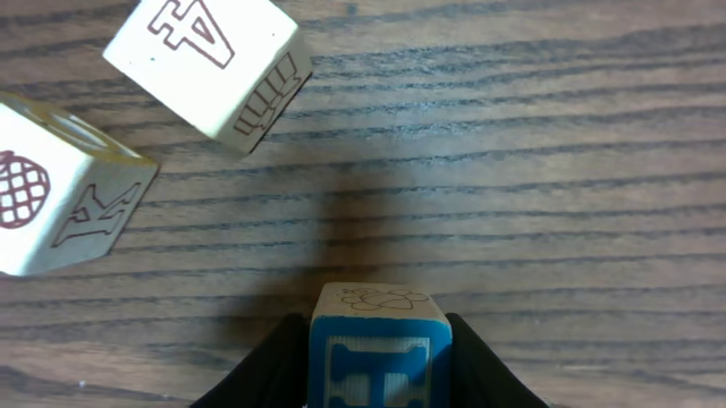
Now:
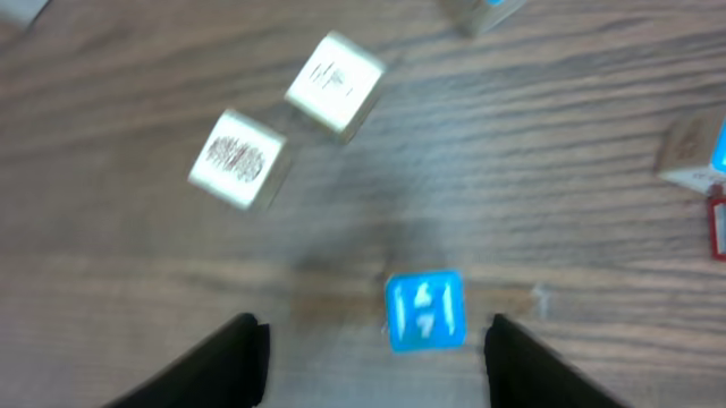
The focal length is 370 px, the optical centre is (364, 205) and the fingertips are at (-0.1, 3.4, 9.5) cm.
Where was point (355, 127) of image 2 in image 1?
[263, 121]
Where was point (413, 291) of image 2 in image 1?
out of view
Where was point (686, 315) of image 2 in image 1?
out of view
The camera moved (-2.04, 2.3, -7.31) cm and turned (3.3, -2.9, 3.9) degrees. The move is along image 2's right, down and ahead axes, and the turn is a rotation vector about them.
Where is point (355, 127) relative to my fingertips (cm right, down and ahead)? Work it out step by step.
In image 1: (263, 121)
Lens distortion: small
With the camera's turn undone = (263, 121) rotated by (-3.3, 2.9, -3.9) degrees = (279, 150)
Disparity in x = 279 - 355 = -76 px
Pixels from centre = 279 - 364 = -85 px
Depth = (focal length × move right - pixels from centre × move ahead) / disparity = (370 × (-2.04) - (-85) × (-7.31)) / (-76) = (-754.8 - 621.35) / (-76) = -1376.15 / (-76) = 18.1 cm
Right of the camera = (x - centre x) × depth / focal length = (355 - 364) × 18.1 / 370 = -0.4 cm
Down from the camera = (y - centre y) × depth / focal length = (127 - 205) × 18.1 / 370 = -3.8 cm
From the fingertips = (right, down, depth) - fingertips = (-0.4, -3.8, 18.1) - (-0.1, 3.4, 9.5) = (-0.3, -7.2, 8.6) cm
Between the fingers? no
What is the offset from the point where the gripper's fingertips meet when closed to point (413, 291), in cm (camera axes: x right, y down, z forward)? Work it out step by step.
In image 1: out of view, so can't triangulate
Depth by eye ≈ 14.7 cm
Right of the camera = (x - centre x) × depth / focal length = (413 - 364) × 14.7 / 370 = 1.9 cm
Down from the camera = (y - centre y) × depth / focal length = (291 - 205) × 14.7 / 370 = 3.4 cm
From the fingertips = (right, down, depth) - fingertips = (1.9, 3.4, 14.7) - (-0.1, 3.4, 9.5) = (2.0, 0.0, 5.2) cm
Between the fingers? no
